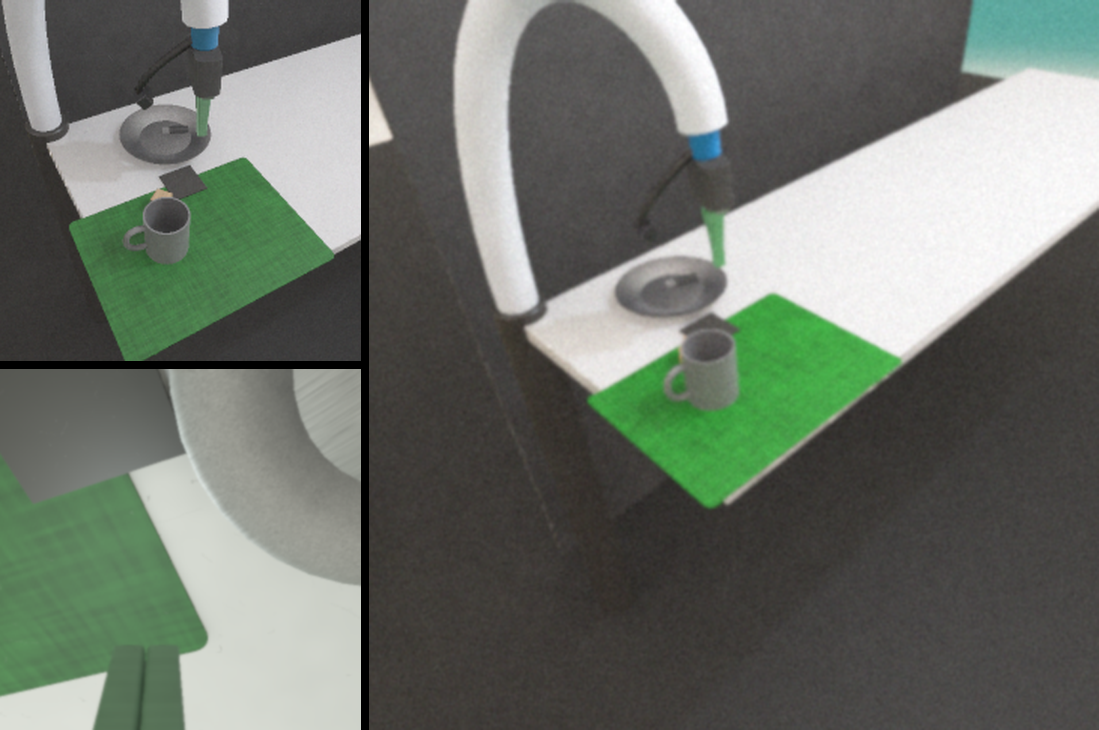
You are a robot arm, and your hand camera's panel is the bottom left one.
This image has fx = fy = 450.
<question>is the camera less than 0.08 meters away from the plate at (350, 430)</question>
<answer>no</answer>
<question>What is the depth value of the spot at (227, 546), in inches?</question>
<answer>roughly 8.2 inches</answer>
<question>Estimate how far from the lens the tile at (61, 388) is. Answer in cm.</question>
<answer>roughly 16.1 centimeters</answer>
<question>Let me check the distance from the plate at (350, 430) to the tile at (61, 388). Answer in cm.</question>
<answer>roughly 10.8 centimeters</answer>
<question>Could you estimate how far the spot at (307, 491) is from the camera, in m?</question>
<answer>roughly 0.179 meters</answer>
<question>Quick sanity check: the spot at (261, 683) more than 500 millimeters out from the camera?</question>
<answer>no</answer>
